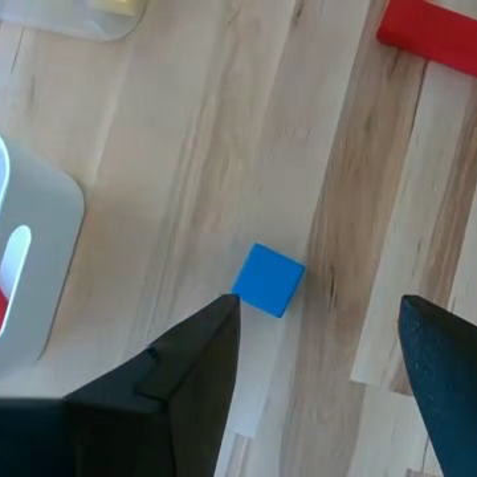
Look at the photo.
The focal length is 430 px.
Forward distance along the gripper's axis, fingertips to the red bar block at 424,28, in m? 0.178 m
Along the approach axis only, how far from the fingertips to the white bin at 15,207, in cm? 8.6 cm
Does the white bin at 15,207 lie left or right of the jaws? left
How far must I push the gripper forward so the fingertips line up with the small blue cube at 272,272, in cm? 11.0 cm
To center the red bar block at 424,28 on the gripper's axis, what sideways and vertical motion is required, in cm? right by 6.9 cm, then up by 8.8 cm
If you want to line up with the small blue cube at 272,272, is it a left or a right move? left
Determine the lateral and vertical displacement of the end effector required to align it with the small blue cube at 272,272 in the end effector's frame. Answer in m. left by 0.019 m, then down by 0.036 m
